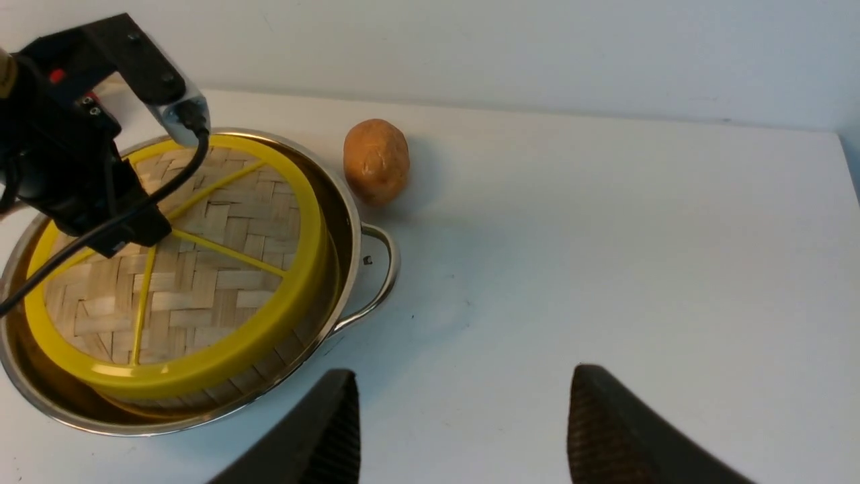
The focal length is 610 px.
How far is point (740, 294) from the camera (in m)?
0.518
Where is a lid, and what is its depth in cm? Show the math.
Position in the image: (228, 277)
Edge pixels: (83, 379), (309, 184)
Span in pixels = sqrt((309 - 83)**2 + (379 - 184)**2) = 298 px
Physical span ~ 20.6 cm
Depth = focal length * physical span / span in pixels = 610 * 20.6 / 298 = 42.2 cm
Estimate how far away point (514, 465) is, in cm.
45.1
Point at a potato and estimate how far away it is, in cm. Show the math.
Position in the image: (374, 143)
Edge pixels: (376, 119), (376, 206)
Span in pixels = 206 - 119 = 87 px
Physical span ~ 8.1 cm
Depth = focal length * physical span / span in pixels = 610 * 8.1 / 87 = 56.8 cm
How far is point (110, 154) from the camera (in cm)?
36.7
